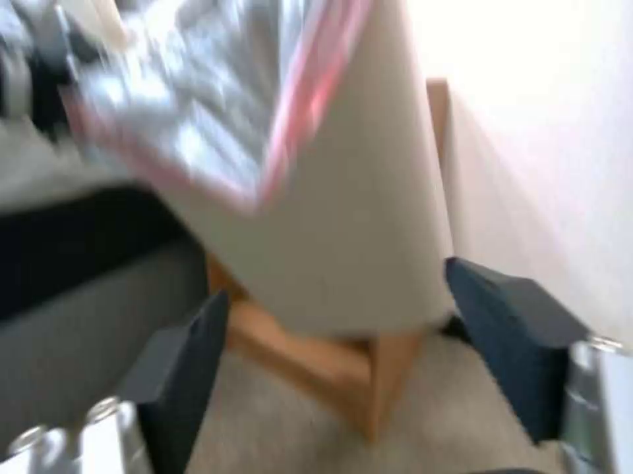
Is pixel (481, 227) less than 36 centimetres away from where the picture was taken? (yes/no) no
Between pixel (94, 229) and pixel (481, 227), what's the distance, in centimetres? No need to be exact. 73 centimetres
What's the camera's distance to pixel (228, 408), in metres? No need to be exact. 0.62 metres
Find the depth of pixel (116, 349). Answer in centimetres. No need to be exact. 60 centimetres
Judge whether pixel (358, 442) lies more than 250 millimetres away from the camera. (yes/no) yes
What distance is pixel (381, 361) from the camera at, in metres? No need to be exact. 0.52 metres
